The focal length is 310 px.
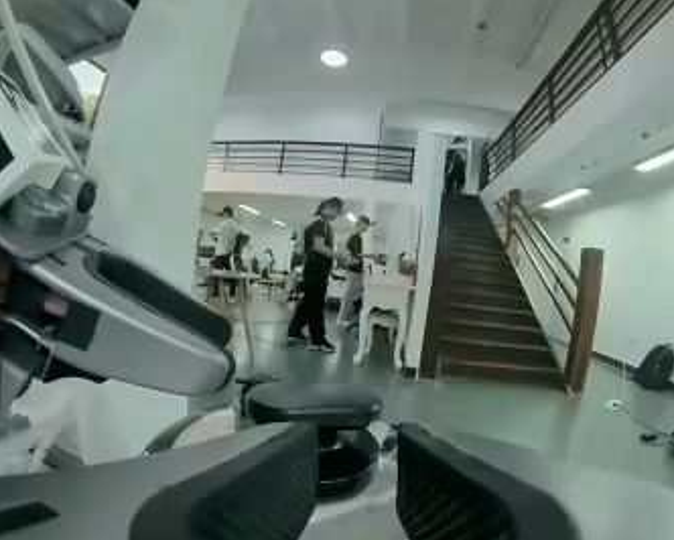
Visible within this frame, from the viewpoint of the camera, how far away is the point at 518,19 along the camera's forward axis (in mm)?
4314

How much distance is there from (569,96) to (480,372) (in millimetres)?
3211

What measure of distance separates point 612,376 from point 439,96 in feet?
20.36

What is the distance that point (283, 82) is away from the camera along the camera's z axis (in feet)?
21.52

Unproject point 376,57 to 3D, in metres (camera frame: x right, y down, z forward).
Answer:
(0.848, -4.884, 6.209)

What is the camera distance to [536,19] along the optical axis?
13.664 feet

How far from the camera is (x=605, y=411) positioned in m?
1.70

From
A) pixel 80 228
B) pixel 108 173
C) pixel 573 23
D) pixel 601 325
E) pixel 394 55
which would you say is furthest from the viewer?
pixel 394 55

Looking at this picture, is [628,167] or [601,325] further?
[601,325]

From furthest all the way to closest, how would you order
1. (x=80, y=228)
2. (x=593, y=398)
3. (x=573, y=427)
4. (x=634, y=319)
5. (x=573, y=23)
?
(x=573, y=23)
(x=634, y=319)
(x=593, y=398)
(x=573, y=427)
(x=80, y=228)

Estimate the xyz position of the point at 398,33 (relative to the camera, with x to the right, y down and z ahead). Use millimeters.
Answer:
(1261, -5117, 5588)

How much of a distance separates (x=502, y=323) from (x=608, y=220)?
96.82 inches

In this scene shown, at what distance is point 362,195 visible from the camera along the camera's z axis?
6.49 m

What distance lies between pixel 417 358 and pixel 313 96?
657.5cm

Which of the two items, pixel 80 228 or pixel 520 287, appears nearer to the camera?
pixel 80 228

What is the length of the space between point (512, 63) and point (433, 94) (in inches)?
81.41

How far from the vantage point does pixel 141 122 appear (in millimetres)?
660

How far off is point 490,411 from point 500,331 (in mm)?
1190

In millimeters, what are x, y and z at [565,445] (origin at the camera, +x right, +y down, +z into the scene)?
(1298, 1016, 1345)

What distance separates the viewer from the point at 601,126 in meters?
2.04

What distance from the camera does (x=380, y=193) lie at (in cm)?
642.4

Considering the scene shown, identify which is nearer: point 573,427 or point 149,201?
point 149,201

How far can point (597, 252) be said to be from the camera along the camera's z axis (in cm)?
212.7
